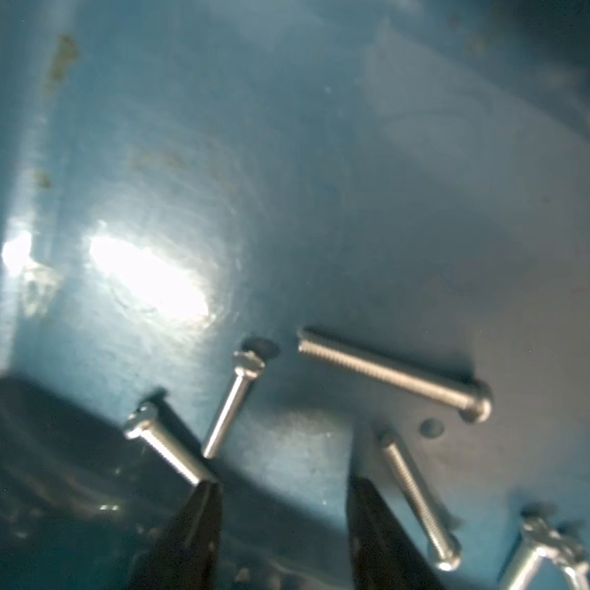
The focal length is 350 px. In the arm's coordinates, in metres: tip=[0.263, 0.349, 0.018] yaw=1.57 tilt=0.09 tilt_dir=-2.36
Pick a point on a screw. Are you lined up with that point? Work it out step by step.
Screw: pixel (470, 399)
Spot straight below the gripper: (291, 486)
Error right in the image ≈ 0.043 m
Error up in the image ≈ 0.031 m
Image right, in the arm's axes = (cos(yaw), sin(yaw)) = (cos(1.57), sin(1.57)) = (0.001, 1.000)
Image up, in the arm's axes = (-sin(yaw), cos(yaw)) = (-1.000, 0.001)
Move = error right × image right + error up × image up = 0.043 × (0.001, 1.000) + 0.031 × (-1.000, 0.001) = (-0.031, 0.043) m
New position = tip + move = (0.263, 0.349) + (-0.031, 0.043) = (0.232, 0.392) m
Length of the move = √((-0.031)² + 0.043²) = 0.053 m
Lined up (within 0.02 m)? 0.053 ≥ 0.02, so no
